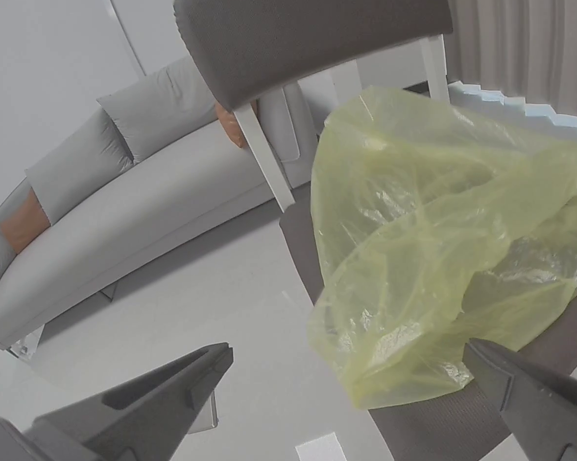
Depth ordering question: point (272, 434) in front of point (224, 406) relative to the camera? Answer yes or no. -> Yes
depth of point (194, 90)
Measure in mm. Roughly is fine. -> Around 1126 millimetres.
Determine the distance from point (191, 254) to point (297, 120). Measure in mm. Roughly is fine. -> About 792 millimetres apart.
If I'm looking through this camera, how far away is point (297, 120)? Measure in mm. Roughly is fine. -> Its depth is about 856 millimetres.
What's the camera's distance to point (191, 254)? Measure in mm. Roughly is fine. -> Estimated at 1219 millimetres.
From the camera, how far is point (173, 149)? Measure in mm. Roughly is fine. -> About 1149 millimetres.
